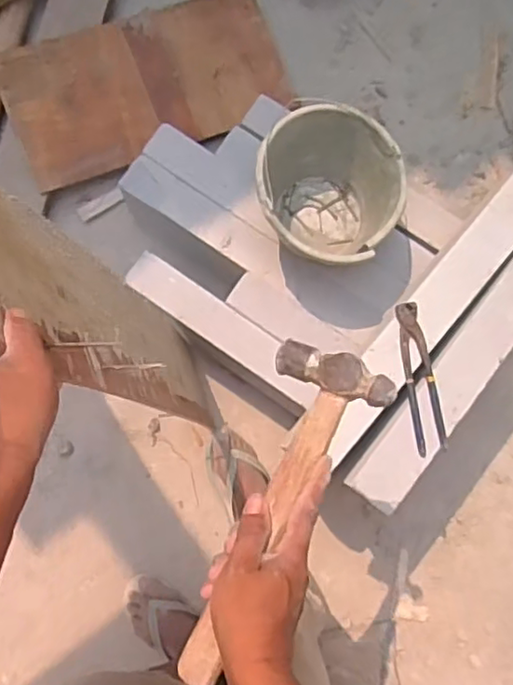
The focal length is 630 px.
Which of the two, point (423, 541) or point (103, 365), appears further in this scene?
point (423, 541)

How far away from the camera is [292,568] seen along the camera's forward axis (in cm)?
48.0

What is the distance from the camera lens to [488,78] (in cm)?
145.1

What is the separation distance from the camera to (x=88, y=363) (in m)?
0.601

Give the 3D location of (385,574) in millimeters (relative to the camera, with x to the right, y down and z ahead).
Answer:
(259, 464, 1261)

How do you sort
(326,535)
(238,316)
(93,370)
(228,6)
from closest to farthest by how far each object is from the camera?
(93,370) < (238,316) < (326,535) < (228,6)

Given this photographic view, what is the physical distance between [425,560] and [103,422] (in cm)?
71.2

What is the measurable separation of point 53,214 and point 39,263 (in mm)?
811

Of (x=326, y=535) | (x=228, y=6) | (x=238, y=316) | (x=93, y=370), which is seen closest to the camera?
(x=93, y=370)

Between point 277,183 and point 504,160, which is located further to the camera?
point 504,160

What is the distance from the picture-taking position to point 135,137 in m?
1.347

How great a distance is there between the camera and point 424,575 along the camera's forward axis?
126.6cm

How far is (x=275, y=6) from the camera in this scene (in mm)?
1513

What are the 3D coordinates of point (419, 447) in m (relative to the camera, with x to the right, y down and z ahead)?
(0.236, 0.153, 0.919)

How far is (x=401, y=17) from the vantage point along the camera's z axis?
146.2cm

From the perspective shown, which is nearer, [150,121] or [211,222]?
[211,222]

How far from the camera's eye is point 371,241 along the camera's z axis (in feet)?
3.328

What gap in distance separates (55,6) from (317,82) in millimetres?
595

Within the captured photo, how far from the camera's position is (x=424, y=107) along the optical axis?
56.52 inches

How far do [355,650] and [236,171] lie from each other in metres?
0.907

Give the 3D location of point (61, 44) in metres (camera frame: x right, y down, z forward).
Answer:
(-0.406, -0.620, 1.318)

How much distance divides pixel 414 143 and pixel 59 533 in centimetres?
114.1

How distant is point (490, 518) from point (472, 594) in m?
0.153
